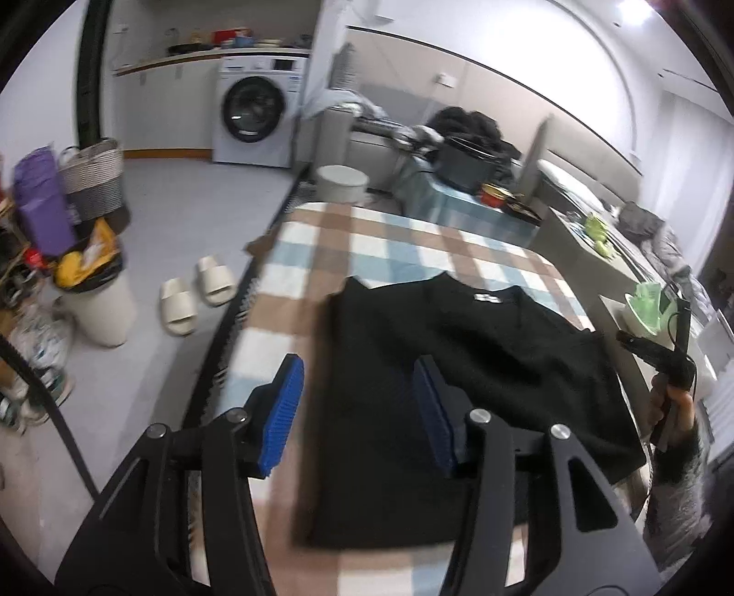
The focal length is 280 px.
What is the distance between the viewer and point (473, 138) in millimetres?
1672

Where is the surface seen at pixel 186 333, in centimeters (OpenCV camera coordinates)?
(-64.3, 16.9, 92.0)

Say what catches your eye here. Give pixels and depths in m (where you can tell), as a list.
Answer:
- checked worktop (367, 247): 0.594 m
- black sweater (464, 385)

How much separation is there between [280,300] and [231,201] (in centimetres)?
165.1

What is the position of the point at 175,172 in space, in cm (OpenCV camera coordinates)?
(-161.2, -103.3, 199.0)

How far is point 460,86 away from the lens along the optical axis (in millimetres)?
2236

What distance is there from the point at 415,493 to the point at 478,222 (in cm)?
141.1

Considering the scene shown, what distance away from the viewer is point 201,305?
1.042 m

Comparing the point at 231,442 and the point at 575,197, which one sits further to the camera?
the point at 575,197

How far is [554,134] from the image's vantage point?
227.9 cm

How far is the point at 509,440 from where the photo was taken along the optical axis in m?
0.060

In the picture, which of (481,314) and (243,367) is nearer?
(243,367)

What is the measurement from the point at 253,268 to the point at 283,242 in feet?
2.692

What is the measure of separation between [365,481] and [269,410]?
22.3 cm

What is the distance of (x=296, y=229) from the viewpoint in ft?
1.940

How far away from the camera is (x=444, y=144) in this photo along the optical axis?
54.19 inches

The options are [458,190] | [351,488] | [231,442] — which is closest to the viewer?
[231,442]

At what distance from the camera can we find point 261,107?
2.008 metres
